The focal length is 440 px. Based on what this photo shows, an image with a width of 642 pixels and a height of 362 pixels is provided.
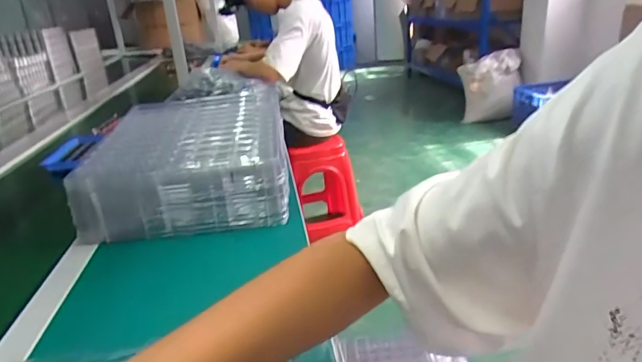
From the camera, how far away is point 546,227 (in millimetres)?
239

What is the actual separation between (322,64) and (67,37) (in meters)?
1.330

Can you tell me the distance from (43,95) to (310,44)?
1.208 m

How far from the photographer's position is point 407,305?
11.98 inches

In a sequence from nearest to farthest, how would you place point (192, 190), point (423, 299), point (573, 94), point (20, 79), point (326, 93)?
point (573, 94) < point (423, 299) < point (192, 190) < point (20, 79) < point (326, 93)

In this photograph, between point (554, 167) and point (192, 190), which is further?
point (192, 190)

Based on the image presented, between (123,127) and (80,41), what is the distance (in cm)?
194.6

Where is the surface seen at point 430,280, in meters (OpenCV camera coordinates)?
(0.074, 0.067, 0.294)

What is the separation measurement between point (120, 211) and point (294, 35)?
115.7cm

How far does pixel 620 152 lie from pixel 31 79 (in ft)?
7.254

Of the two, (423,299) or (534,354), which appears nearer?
(534,354)

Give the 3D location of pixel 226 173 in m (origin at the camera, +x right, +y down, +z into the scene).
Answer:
(-0.130, -0.011, 0.607)

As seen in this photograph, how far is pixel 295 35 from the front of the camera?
1.622 metres

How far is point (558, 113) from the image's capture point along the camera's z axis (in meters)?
0.230

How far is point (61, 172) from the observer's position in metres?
0.959

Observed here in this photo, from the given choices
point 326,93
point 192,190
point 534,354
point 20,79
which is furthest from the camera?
point 326,93

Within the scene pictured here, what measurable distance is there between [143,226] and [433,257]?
475mm

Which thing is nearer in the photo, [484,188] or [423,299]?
[484,188]

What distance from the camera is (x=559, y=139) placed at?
227 millimetres

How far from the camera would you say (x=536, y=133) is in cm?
24.3

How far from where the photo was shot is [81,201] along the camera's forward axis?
0.607m

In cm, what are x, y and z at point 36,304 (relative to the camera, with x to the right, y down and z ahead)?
(-40.4, 17.6, 62.5)

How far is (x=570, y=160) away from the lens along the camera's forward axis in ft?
0.728
